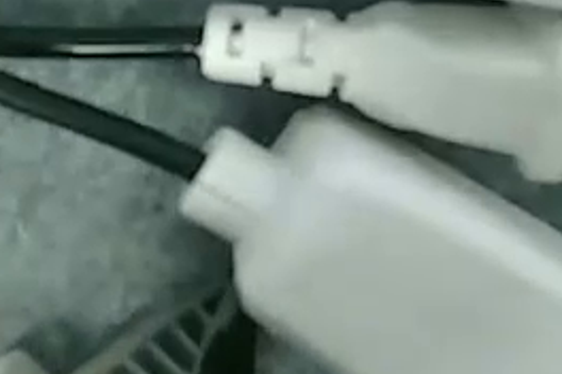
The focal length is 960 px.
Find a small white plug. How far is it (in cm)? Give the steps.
Position in the image: (494, 77)
Endpoints: (440, 137), (481, 7)
Apparent span = √((481 - 440)² + (137 - 7)²) = 136 px
Physical span ≈ 1.4 cm
Depth = focal length · physical span / apparent span = 960 · 1.4 / 136 = 9.9 cm
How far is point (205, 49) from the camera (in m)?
0.096
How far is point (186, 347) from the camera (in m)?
0.101
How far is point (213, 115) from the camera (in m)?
0.109
